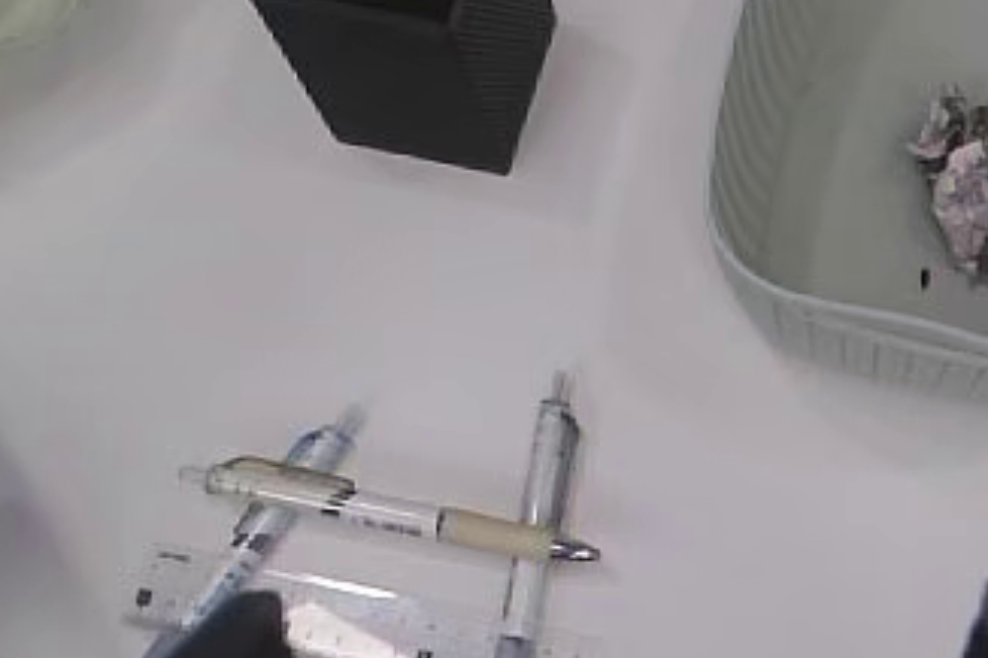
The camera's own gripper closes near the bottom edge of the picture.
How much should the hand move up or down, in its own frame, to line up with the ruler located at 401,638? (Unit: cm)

down 23.4 centimeters

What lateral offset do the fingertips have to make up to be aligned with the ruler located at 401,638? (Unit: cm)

left 6.8 centimeters

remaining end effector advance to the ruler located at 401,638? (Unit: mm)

around 315 millimeters

